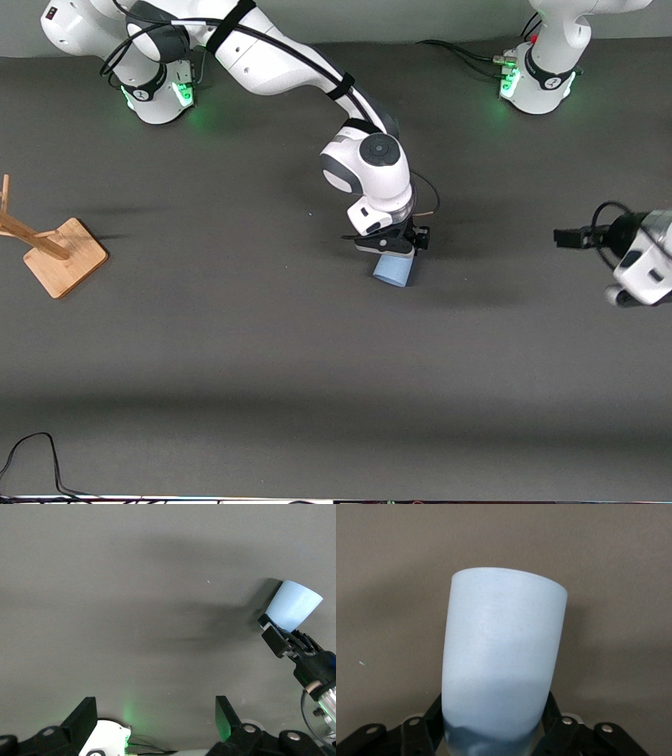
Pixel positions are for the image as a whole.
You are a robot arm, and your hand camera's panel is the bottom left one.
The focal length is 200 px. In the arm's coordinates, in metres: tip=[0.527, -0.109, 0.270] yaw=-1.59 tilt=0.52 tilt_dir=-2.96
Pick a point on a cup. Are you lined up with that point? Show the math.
Cup: at (292, 605)
Where the gripper would land: (146, 584)
Gap right in the picture ~ 0.274 m
Gap up in the picture ~ -0.035 m
Picture right, in the arm's axes = (cos(yaw), sin(yaw)) = (cos(-1.59), sin(-1.59)) = (-0.019, -1.000)
Picture up, in the arm's axes = (-sin(yaw), cos(yaw)) = (1.000, -0.019)
Move = gap right * picture right + gap up * picture up = 0.274 * (-0.019, -1.000) + (-0.035) * (1.000, -0.019) = (-0.040, -0.273) m
New position = tip + move = (0.527, -0.109) + (-0.040, -0.273) = (0.487, -0.382) m
Length of the move = sqrt((-0.040)**2 + (-0.273)**2) = 0.276 m
Lined up (within 0.02 m)? 0.276 >= 0.02, so no
